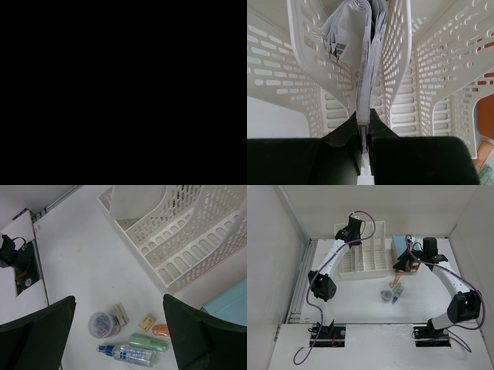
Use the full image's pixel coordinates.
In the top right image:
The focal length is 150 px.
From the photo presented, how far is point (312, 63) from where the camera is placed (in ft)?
0.405

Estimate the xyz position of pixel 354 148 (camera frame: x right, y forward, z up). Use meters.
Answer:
(-0.008, 0.074, -0.026)

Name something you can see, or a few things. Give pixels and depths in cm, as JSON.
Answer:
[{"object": "rack", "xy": [432, 77], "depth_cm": 27.8}]

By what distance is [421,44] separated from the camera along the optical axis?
31.5 cm

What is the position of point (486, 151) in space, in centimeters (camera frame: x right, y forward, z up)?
(27.8, 36.3, -13.7)

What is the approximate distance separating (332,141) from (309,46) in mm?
85

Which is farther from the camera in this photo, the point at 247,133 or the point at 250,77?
the point at 247,133

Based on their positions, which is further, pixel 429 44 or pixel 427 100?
pixel 427 100

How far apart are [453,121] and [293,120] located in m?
0.396

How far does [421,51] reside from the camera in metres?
0.324

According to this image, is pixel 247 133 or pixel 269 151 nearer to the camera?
pixel 269 151

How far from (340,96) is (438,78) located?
6.43 inches

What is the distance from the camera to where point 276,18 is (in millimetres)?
194

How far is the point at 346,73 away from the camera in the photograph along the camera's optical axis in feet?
0.932

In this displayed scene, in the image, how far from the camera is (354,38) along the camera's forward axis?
5.63 inches

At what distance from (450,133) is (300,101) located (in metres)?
0.346

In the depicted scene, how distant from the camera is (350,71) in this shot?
34.2 centimetres

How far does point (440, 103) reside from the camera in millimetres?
369
